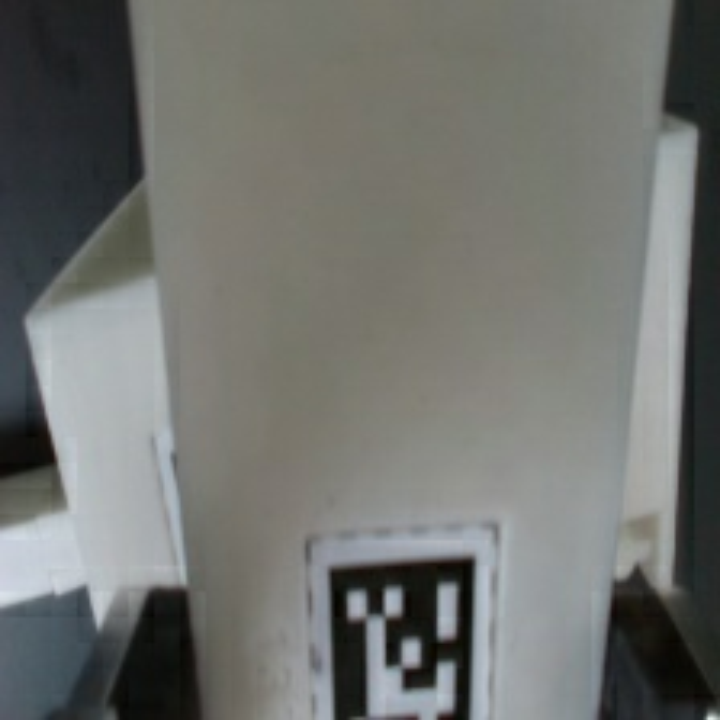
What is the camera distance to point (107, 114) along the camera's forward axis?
208 millimetres

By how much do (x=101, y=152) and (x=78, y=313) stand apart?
137 millimetres

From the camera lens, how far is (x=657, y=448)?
0.10 metres

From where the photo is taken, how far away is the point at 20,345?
0.737 feet

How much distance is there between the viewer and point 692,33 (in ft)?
0.72

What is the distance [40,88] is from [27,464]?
0.319 ft

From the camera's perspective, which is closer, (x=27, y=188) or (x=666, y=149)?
(x=666, y=149)

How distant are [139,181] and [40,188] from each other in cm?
4.1

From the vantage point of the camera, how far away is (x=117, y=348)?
0.10 meters

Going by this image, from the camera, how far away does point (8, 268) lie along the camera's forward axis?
0.22 m

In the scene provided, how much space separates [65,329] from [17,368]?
0.17 metres

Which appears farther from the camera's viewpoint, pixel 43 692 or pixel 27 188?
pixel 43 692

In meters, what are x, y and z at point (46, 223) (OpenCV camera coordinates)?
(-0.134, -0.031, 0.215)

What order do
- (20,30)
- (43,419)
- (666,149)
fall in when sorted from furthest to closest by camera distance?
(43,419) > (20,30) > (666,149)

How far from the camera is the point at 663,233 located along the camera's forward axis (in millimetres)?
92

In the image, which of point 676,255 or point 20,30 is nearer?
point 676,255

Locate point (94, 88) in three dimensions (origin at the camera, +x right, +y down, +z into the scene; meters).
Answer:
(-0.109, -0.060, 0.206)

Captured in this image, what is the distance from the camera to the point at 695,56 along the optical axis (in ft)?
0.73

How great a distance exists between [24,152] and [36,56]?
0.02 metres

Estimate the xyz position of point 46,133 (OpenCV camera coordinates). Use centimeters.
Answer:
(-13.0, -5.1, 20.8)

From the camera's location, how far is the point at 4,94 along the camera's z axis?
8.01 inches

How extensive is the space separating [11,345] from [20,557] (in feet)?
0.17

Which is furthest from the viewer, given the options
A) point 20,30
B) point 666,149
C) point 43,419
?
point 43,419
